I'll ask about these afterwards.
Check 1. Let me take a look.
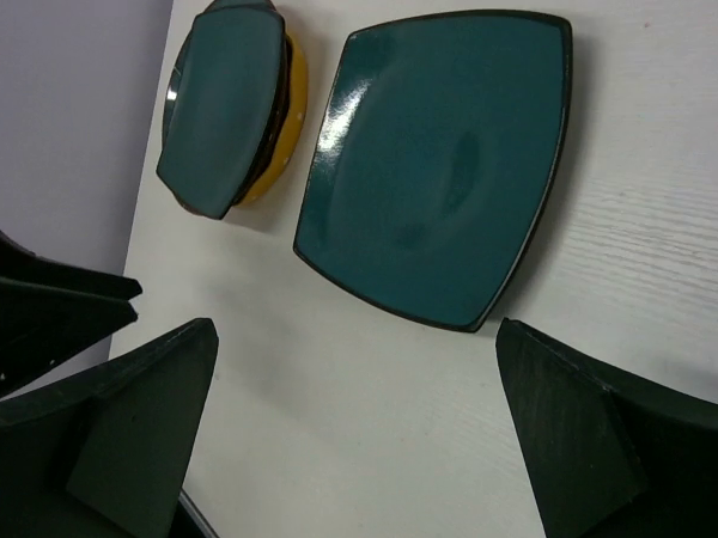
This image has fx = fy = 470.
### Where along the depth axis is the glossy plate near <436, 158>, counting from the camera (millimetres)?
280 mm

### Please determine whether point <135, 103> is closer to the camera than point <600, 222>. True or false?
false

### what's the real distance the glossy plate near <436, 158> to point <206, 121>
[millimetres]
251 mm

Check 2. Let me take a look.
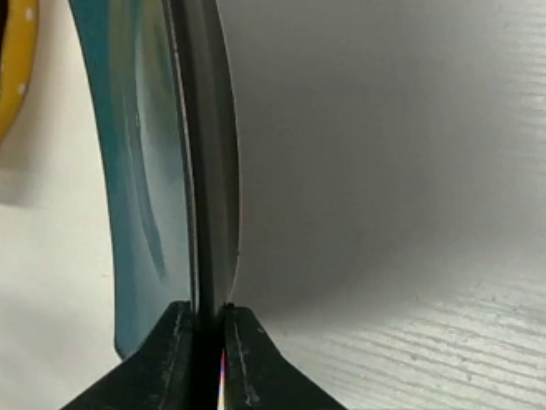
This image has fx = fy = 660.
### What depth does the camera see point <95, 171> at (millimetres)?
319 mm

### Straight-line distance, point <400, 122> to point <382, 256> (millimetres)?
47 mm

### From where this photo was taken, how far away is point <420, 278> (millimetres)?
227 mm

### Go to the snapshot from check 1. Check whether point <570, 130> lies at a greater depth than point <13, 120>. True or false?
false

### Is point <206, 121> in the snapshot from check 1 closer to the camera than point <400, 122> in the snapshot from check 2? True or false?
false

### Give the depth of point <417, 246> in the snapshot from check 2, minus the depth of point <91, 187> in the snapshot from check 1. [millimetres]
-415 mm

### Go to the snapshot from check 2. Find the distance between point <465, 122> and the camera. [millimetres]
215 mm

